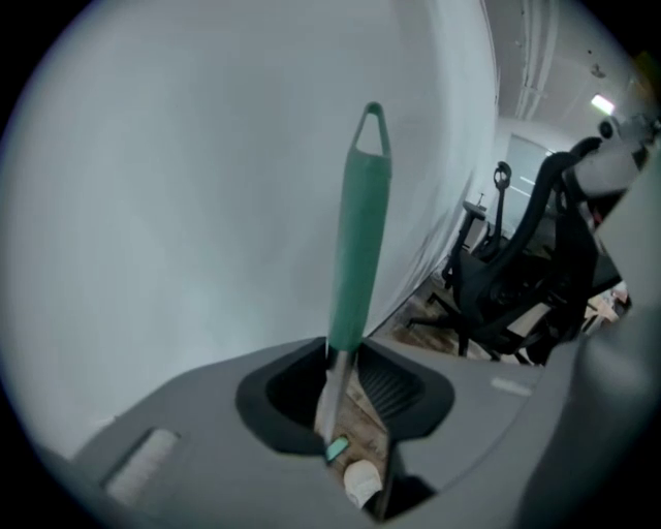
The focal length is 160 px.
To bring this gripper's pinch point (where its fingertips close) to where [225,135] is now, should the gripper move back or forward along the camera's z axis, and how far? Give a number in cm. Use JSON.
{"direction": "back", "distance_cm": 3.2}

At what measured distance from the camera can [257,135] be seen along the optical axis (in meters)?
0.093

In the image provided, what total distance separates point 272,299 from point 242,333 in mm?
66

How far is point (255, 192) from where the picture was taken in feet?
0.382

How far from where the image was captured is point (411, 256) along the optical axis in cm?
54.5

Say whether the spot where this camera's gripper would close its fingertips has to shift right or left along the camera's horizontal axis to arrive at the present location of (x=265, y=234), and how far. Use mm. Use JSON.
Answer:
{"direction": "left", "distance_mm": 74}

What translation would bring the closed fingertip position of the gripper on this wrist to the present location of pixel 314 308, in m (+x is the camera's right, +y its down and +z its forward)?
(-0.044, 0.027, 0.160)

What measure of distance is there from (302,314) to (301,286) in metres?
0.066

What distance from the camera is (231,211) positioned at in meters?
0.110

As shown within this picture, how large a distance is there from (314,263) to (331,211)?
73mm

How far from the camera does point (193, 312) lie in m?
0.122

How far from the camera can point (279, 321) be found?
0.222 metres

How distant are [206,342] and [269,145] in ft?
0.734

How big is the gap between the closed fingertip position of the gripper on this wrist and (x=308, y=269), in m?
0.116

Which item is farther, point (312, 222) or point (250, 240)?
point (312, 222)

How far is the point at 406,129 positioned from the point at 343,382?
0.349 meters

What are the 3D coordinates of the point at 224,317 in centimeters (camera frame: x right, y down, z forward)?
(-12.6, 6.2, 15.2)

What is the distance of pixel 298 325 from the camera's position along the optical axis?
267 millimetres

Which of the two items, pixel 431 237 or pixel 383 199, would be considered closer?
pixel 383 199

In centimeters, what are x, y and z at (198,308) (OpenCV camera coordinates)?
(-13.7, 4.5, 12.5)

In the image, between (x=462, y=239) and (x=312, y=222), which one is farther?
(x=462, y=239)

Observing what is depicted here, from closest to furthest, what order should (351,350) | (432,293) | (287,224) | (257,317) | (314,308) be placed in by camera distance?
(351,350) < (287,224) < (257,317) < (314,308) < (432,293)

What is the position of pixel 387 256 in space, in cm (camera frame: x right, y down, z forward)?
(13.8, -1.8, 39.1)

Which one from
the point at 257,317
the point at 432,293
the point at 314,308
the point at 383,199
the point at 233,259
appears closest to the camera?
the point at 383,199

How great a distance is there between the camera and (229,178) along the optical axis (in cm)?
9.7

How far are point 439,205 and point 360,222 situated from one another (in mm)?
623

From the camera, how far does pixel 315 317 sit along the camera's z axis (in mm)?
291
